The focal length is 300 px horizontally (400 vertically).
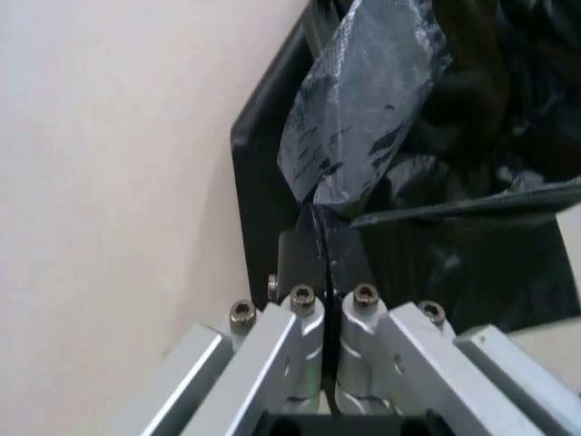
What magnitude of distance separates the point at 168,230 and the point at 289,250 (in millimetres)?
204

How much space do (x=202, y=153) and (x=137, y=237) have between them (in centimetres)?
8.6

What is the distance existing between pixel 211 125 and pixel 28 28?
0.450 feet

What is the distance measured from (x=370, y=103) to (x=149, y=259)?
0.790 ft

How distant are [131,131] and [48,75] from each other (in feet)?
0.203

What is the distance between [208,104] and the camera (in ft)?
0.866

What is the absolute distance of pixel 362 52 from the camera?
130mm

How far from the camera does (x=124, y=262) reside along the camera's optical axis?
278mm

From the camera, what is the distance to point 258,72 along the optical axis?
0.270 metres

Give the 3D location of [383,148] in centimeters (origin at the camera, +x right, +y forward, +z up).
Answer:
(4.3, 13.3, 2.5)

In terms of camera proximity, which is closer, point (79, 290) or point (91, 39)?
point (91, 39)

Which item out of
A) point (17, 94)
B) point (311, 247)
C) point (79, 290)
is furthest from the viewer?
point (79, 290)

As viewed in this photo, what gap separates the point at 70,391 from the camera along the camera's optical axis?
0.965 ft

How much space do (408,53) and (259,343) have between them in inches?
4.55

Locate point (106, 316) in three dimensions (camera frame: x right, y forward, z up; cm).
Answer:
(-17.9, 28.6, -7.0)

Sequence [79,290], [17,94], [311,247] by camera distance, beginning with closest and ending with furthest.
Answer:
1. [311,247]
2. [17,94]
3. [79,290]

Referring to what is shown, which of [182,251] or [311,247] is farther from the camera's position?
[182,251]

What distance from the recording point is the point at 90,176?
0.817 feet

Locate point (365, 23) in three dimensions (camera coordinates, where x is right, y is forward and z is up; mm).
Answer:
(34, 130, 66)

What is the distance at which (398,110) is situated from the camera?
13.3cm

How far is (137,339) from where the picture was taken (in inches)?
11.89

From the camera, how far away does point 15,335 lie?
26.4 centimetres
